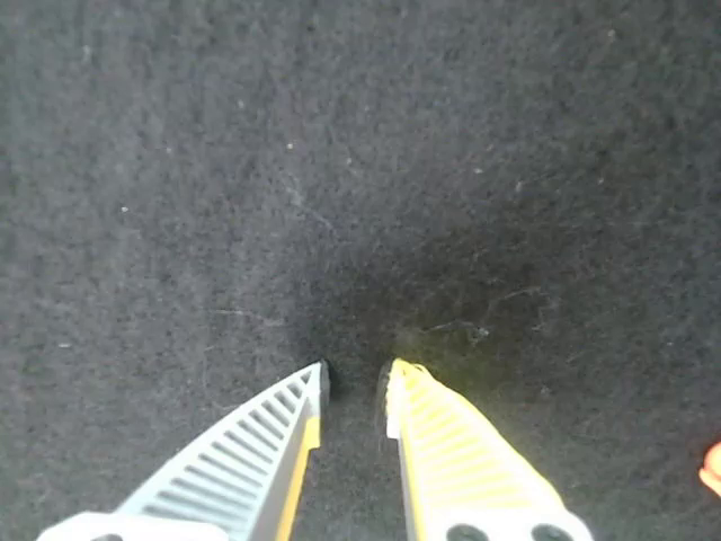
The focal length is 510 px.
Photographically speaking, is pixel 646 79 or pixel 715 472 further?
pixel 715 472

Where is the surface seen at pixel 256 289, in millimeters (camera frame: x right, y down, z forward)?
(-23, 6, 129)

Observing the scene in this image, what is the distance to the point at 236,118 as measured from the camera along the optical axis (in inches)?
4.39

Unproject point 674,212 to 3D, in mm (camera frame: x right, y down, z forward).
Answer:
(72, -12, 114)

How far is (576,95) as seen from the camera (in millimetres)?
104

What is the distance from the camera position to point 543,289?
124 millimetres

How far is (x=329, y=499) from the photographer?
0.159 m

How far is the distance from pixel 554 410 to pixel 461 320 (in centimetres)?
3.9

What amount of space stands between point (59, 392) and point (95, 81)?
9.0cm

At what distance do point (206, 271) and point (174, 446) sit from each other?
0.198 ft

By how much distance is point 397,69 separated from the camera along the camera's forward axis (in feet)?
0.344

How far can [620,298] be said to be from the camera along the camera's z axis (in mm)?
124

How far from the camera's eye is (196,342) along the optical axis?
5.41 inches

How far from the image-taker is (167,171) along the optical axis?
118 mm

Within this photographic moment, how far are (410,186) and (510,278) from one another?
3.4 centimetres

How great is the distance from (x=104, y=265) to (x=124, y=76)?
4.7cm

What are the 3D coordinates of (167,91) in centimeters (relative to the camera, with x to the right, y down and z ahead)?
(-3.9, -3.7, 11.0)

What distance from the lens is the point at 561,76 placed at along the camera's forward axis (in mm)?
103

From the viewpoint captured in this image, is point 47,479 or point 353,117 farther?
point 47,479
